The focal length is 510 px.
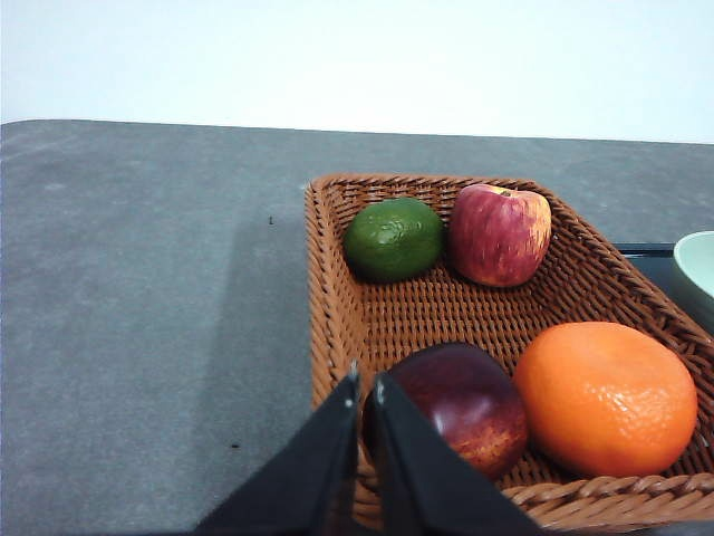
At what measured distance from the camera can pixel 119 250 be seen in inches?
15.92

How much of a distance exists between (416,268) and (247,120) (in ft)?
1.47

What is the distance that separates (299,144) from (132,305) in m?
0.37

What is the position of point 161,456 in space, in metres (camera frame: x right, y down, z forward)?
(-0.102, 0.091, 0.247)

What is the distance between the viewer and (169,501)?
8.95 inches

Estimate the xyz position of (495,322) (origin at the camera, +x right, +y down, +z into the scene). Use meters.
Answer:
(0.084, 0.037, 0.341)

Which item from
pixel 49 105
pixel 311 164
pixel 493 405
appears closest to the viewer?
pixel 493 405

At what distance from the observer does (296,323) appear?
342 millimetres

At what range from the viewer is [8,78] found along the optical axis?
0.64 meters

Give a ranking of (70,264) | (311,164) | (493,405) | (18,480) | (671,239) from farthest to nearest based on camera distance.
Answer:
1. (311,164)
2. (671,239)
3. (70,264)
4. (18,480)
5. (493,405)

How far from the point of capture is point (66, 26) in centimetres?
61.5

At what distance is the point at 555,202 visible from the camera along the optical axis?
38.8 centimetres

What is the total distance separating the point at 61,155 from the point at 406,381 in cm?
53.3

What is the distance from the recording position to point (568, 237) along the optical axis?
36.0 centimetres

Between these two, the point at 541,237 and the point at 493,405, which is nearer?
the point at 493,405

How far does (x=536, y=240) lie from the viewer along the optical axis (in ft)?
1.12

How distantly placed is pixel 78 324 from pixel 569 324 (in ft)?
0.97

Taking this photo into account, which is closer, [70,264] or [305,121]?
[70,264]

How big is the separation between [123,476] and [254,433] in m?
0.06

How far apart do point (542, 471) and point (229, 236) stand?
30.9cm

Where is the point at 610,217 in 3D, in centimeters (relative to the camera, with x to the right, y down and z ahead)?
(25.0, -5.2, 53.3)

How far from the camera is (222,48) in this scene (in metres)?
0.65

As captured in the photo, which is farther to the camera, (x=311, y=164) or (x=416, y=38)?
(x=416, y=38)
